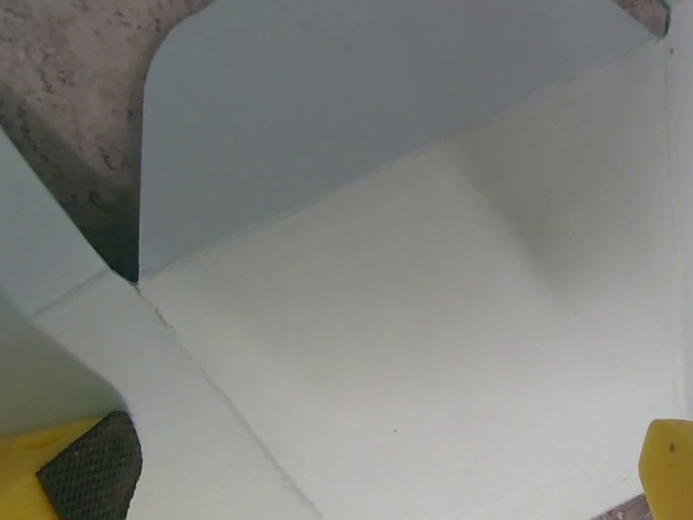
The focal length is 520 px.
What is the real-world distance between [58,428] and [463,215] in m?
0.081

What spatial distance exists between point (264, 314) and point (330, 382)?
0.93 inches

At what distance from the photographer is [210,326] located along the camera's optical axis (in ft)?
0.315

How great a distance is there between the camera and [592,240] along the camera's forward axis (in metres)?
0.119

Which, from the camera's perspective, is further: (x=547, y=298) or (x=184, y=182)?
(x=547, y=298)

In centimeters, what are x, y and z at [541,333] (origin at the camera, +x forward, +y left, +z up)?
(12.8, -4.9, -1.8)

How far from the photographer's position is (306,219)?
0.302 feet

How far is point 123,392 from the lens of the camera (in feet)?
0.317

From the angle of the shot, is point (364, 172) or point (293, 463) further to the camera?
point (293, 463)

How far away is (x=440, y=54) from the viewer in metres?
0.088

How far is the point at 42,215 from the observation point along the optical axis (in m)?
0.082

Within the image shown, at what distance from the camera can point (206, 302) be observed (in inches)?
3.68

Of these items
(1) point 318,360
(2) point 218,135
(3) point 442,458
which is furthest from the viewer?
(3) point 442,458

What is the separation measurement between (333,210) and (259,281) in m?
0.019

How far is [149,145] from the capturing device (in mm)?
90

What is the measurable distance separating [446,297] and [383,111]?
44 mm

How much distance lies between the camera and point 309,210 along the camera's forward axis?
0.300ft

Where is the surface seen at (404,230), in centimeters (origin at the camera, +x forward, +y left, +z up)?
(10.0, -1.1, 0.6)

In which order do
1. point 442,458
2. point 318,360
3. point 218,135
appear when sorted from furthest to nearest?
point 442,458, point 318,360, point 218,135

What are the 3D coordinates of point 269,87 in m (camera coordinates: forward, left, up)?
(0.087, 0.013, 0.029)

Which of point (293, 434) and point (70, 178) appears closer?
point (70, 178)

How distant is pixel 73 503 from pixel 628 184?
123mm

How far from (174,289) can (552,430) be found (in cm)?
11.6
